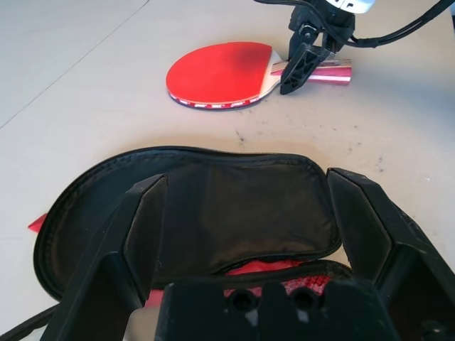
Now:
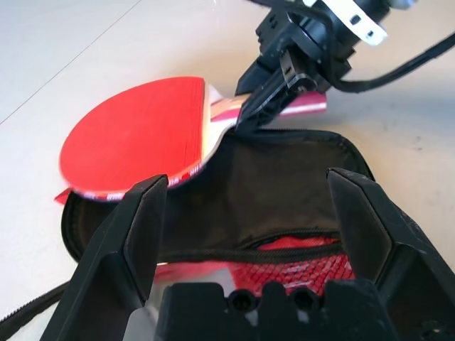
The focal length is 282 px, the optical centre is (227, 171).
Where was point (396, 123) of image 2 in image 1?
[362, 145]
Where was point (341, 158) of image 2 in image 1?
[309, 180]
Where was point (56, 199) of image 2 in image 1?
[30, 227]
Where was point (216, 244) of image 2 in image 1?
[188, 270]
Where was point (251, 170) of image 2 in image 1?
[223, 194]
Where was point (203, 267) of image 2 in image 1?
hidden
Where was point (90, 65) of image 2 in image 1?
[69, 89]
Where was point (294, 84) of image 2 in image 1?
moved
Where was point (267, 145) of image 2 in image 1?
[239, 169]
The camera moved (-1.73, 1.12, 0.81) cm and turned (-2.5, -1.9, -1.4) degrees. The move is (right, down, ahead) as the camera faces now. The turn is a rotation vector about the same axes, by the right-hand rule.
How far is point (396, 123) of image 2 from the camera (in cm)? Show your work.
Same point in image 1: (362, 145)
Lens distortion: small
With the camera's turn undone = (362, 145) rotated by (2.5, 1.9, 1.4) degrees = (375, 135)
Shift in x = 375 - 396 = -21 px
Pixels from centre = 375 - 227 = 148 px
Depth = (focal length * move right - pixels from centre * move ahead) / shift = (282 * (-1.73) - 148 * 0.81) / (-21) = (-487.86 - 119.88) / (-21) = -607.74 / (-21) = 28.9 cm
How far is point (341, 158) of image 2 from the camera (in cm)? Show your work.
Same point in image 1: (309, 180)
Lens distortion: small
With the camera's turn undone = (309, 180) rotated by (2.5, 1.9, 1.4) degrees = (319, 170)
Shift in x = 319 - 341 = -22 px
Pixels from centre = 319 - 227 = 92 px
Depth = (focal length * move right - pixels from centre * move ahead) / shift = (282 * (-1.73) - 92 * 0.81) / (-22) = (-487.86 - 74.52) / (-22) = -562.38 / (-22) = 25.6 cm
